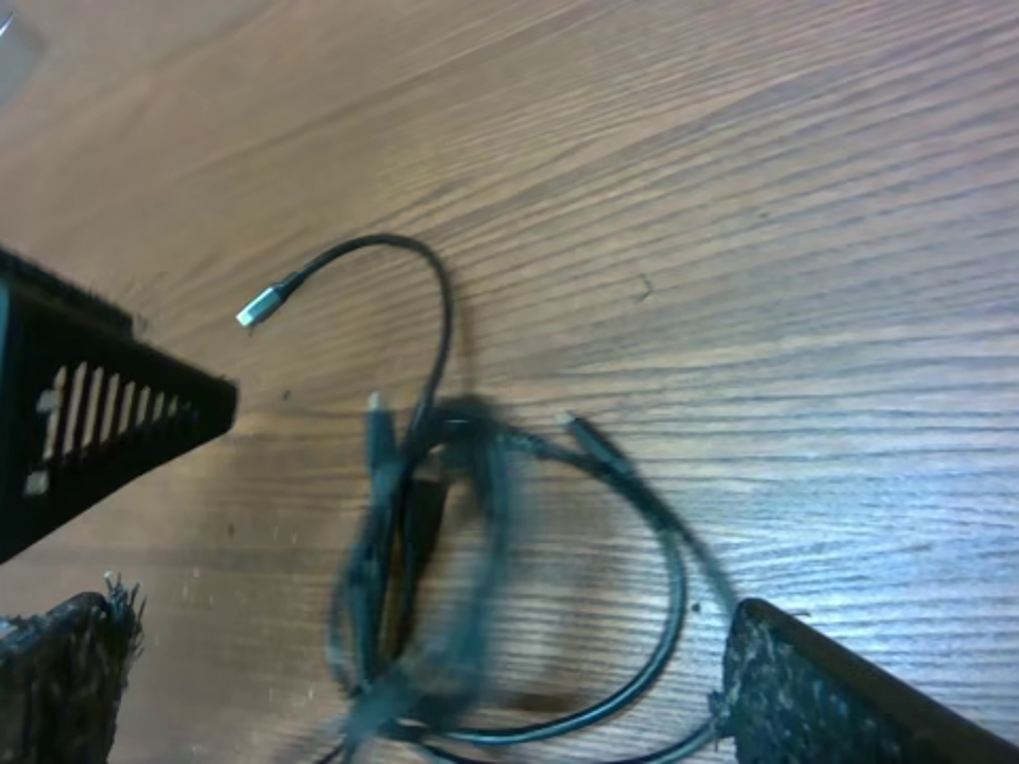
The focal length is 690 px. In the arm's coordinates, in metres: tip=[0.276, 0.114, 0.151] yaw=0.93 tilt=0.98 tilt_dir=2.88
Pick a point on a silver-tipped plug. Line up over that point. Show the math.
Silver-tipped plug: pixel (257, 310)
Where the gripper would land: (677, 680)
Gap right in the image ≈ -0.214 m
Gap up in the image ≈ 0.205 m
Image right, in the arm's axes = (cos(yaw), sin(yaw)) = (cos(0.93), sin(0.93)) = (0.598, 0.802)
Image up, in the arm's axes = (-sin(yaw), cos(yaw)) = (-0.802, 0.598)
Move = gap right · image right + gap up · image up = -0.214 · (0.598, 0.802) + 0.205 · (-0.802, 0.598) = (-0.292, -0.049) m
Target = tip + move = (0.276, 0.114) + (-0.292, -0.049) = (-0.016, 0.065) m
Distance to move = √((-0.292)² + (-0.049)²) = 0.296 m
Lined up before moving (within 0.02 m)? 0.296 ≥ 0.02, so no
